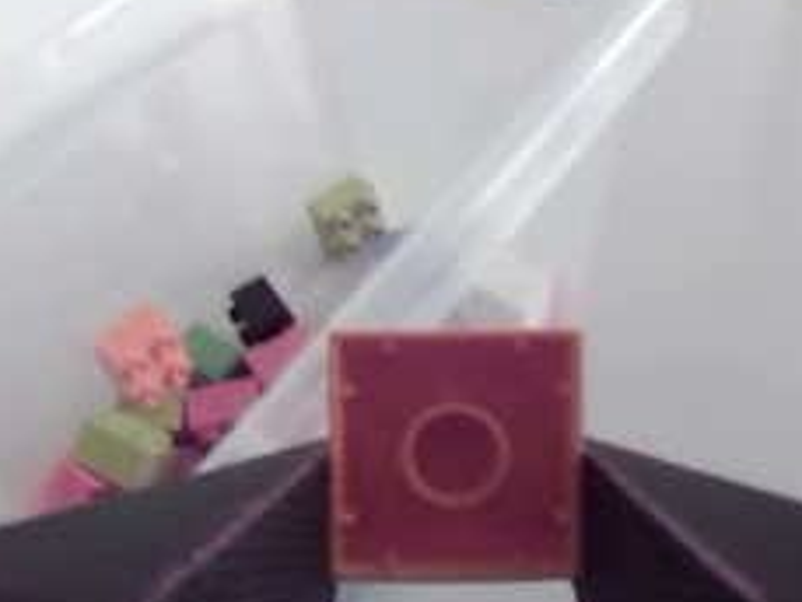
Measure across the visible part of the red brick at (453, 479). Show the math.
Real span ~ 3.2 cm
Endpoints: (453, 330), (453, 579)
Span in pixels = 579 - 330 = 249 px
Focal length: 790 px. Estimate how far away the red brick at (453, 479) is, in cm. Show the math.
Distance from the camera = focal length * real span / span in pixels = 790 * 3.2 / 249 = 10.2 cm
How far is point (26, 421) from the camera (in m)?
0.280
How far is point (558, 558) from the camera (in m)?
0.095
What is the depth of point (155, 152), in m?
0.307
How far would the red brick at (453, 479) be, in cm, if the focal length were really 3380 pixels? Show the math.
Distance from the camera = focal length * real span / span in pixels = 3380 * 3.2 / 249 = 43.4 cm
